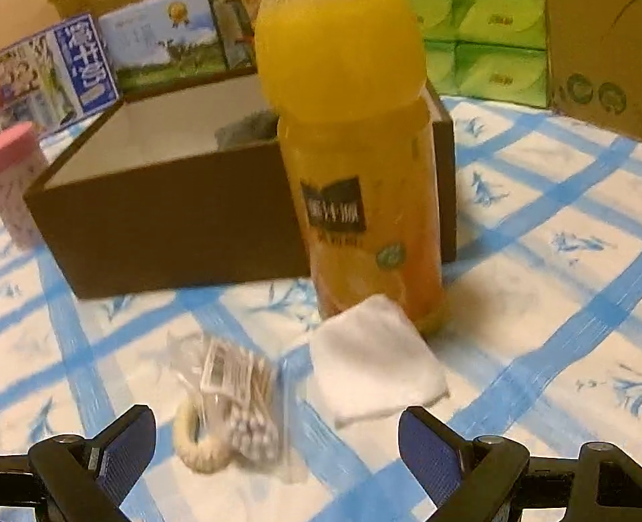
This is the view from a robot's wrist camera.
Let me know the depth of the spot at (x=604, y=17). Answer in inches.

~17.9 inches.

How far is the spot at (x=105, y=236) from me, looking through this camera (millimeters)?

~378 millimeters.

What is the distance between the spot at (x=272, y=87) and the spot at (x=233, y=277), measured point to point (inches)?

~7.5 inches.

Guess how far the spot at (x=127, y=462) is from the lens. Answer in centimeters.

~10.2 centimeters.

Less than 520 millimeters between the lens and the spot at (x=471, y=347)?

Yes.

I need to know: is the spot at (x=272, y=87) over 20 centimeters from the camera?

Yes.

